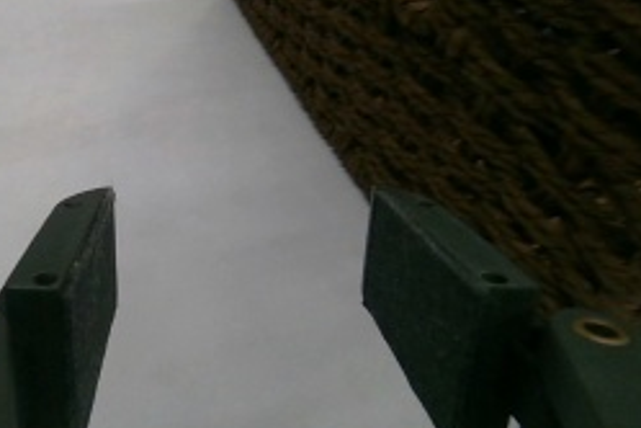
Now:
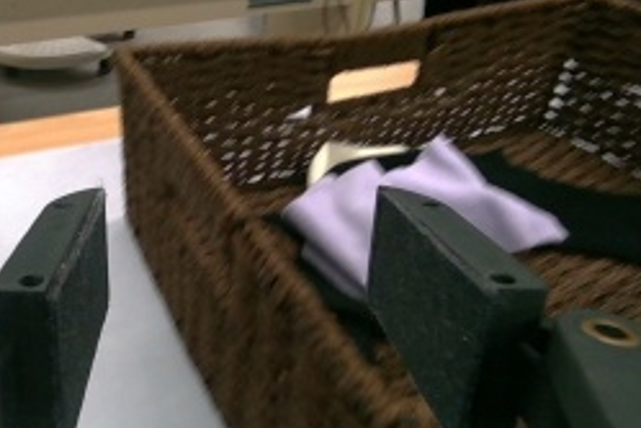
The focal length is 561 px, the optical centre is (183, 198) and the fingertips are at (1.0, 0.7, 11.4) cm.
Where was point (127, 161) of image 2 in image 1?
out of view
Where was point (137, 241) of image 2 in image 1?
[243, 9]
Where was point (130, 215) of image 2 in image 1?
out of view
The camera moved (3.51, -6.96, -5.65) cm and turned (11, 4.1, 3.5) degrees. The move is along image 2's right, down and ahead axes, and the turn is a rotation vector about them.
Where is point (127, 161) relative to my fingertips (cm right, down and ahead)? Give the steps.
Same point in image 1: out of view, so can't triangulate
Depth by eye ≈ 33.7 cm
Right of the camera = (x - centre x) · depth / focal length = (127 - 183) · 33.7 / 561 = -3.4 cm
Down from the camera = (y - centre y) · depth / focal length = (161 - 198) · 33.7 / 561 = -2.2 cm
From the fingertips = (right, down, depth) - fingertips = (-3.4, -2.2, 33.7) - (1.0, 0.7, 11.4) = (-4.4, -2.9, 22.3) cm
Would the fingertips close on that exact spot? no
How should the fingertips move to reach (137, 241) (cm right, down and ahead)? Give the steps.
Same point in image 1: (243, 9)
Lens distortion: small
With the camera's turn undone = (243, 9) rotated by (-11, -4.1, -3.5) degrees = (193, 122)
Disparity in y = 122 - 241 = -119 px
Pixels from centre = 122 - 198 = -76 px
Depth = (focal length · move down - pixels from centre · move ahead) / disparity = (561 · (-6.96) - (-76) · (-5.65)) / (-119) = (-3904.56 - 429.4) / (-119) = -4333.96 / (-119) = 36.4 cm
Right of the camera = (x - centre x) · depth / focal length = (137 - 183) · 36.4 / 561 = -3.0 cm
Down from the camera = (y - centre y) · depth / focal length = (241 - 198) · 36.4 / 561 = 2.8 cm
From the fingertips = (right, down, depth) - fingertips = (-3.0, 2.8, 36.4) - (1.0, 0.7, 11.4) = (-4.0, 2.1, 25.0) cm
Would the fingertips close on that exact spot? no
